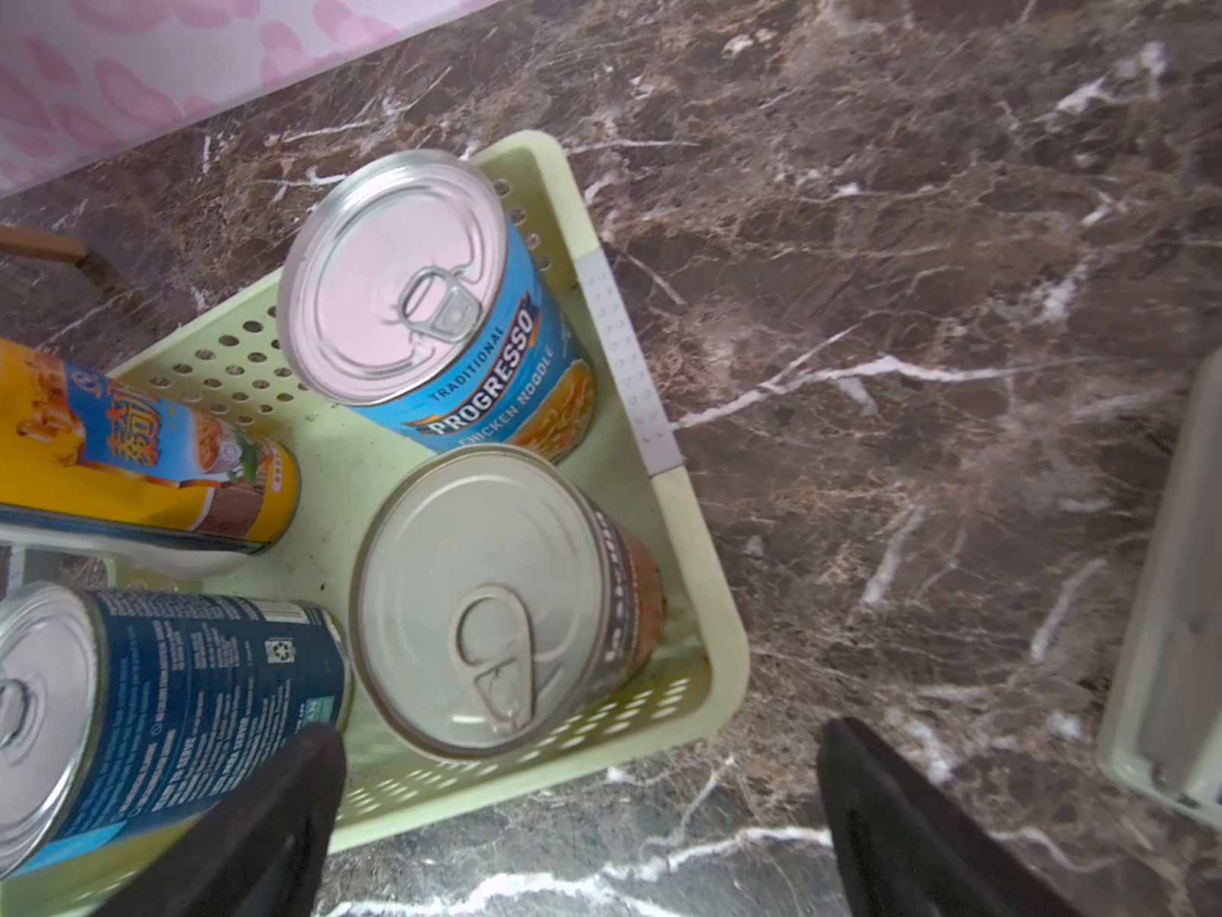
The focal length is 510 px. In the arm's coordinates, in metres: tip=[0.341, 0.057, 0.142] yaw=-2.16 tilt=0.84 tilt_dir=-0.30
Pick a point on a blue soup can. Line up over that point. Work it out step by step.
Blue soup can: pixel (118, 701)
Going straight down, the gripper lands at: (632, 721)
Gap right in the picture ≈ -0.162 m
Gap up in the picture ≈ 0.001 m
Picture right, in the arm's axes = (cos(yaw), sin(yaw)) = (cos(-2.16), sin(-2.16)) = (-0.556, -0.831)
Picture up, in the arm's axes = (-sin(yaw), cos(yaw)) = (0.831, -0.556)
Move = gap right × picture right + gap up × picture up = -0.162 × (-0.556, -0.831) + 0.001 × (0.831, -0.556) = (0.091, 0.134) m
Target = tip + move = (0.341, 0.057) + (0.091, 0.134) = (0.432, 0.191) m
Length of the move = √(0.091² + 0.134²) = 0.162 m
Lined up before the move (within 0.02 m)? 0.162 ≥ 0.02, so no
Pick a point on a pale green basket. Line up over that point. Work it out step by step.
Pale green basket: pixel (220, 367)
Going straight down, the gripper lands at: (632, 721)
Gap right in the picture ≈ -0.211 m
Gap up in the picture ≈ 0.141 m
Picture right, in the arm's axes = (cos(yaw), sin(yaw)) = (cos(-2.16), sin(-2.16)) = (-0.556, -0.831)
Picture up, in the arm's axes = (-sin(yaw), cos(yaw)) = (0.831, -0.556)
Move = gap right × picture right + gap up × picture up = -0.211 × (-0.556, -0.831) + 0.141 × (0.831, -0.556) = (0.234, 0.097) m
Target = tip + move = (0.341, 0.057) + (0.234, 0.097) = (0.575, 0.154) m
Length of the move = √(0.234² + 0.097²) = 0.253 m
Lined up before the move (within 0.02 m)? 0.253 ≥ 0.02, so no
